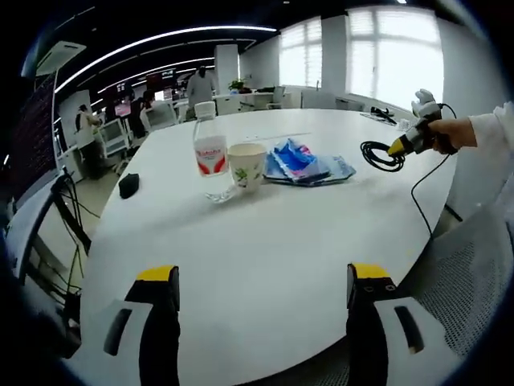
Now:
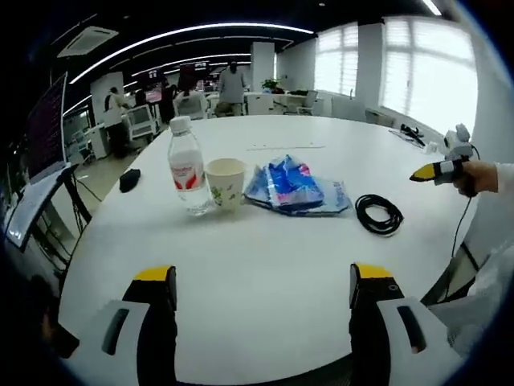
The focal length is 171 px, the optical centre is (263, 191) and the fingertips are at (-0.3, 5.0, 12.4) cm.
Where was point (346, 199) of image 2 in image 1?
[349, 168]
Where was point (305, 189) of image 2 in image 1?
[317, 163]
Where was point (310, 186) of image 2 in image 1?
[318, 160]
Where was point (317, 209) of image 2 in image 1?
[329, 178]
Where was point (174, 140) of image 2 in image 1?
[199, 124]
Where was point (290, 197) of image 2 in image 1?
[305, 171]
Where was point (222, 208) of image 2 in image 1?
[245, 190]
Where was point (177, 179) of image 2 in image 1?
[205, 163]
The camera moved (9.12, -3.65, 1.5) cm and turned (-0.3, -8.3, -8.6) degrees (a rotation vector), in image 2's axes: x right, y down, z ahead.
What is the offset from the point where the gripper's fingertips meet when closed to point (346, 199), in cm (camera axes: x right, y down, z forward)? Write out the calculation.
Match in image 1: (349, 168)
Lens distortion: too large to triangulate
Depth by eye ≈ 31.3 cm
Right of the camera ≈ 16.7 cm
Down from the camera ≈ 1.6 cm
Offset = (right, down, depth) - fingertips = (16.7, 1.6, 31.3) - (-0.3, 5.0, 12.4) = (17.0, -3.4, 18.9) cm
Between the fingers? no
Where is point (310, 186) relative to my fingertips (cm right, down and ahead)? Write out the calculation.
Match in image 1: (318, 160)
Lens distortion: small
Corrected for the turn = (318, 160) rotated by (0.3, 8.3, 8.6) degrees = (351, 168)
Shift in x = 351 - 310 = 41 px
Pixels from centre = 351 - 263 = 88 px
Depth = (focal length * move right - pixels from centre * move ahead) / shift = (171 * 9.12 - 88 * 1.5) / 41 = (1559.52 - 132) / 41 = 1427.52 / 41 = 34.8 cm
Right of the camera ≈ 9.9 cm
Down from the camera ≈ -1.2 cm
Offset = (right, down, depth) - fingertips = (9.9, -1.2, 34.8) - (-0.3, 5.0, 12.4) = (10.2, -6.2, 22.4) cm
Between the fingers? no
